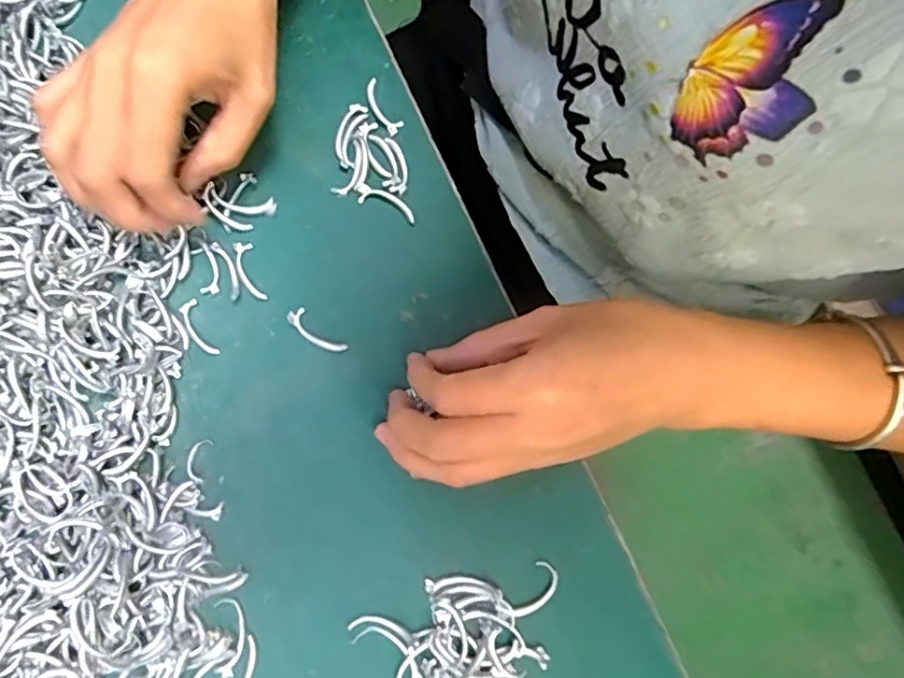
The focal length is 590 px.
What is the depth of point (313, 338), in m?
0.281
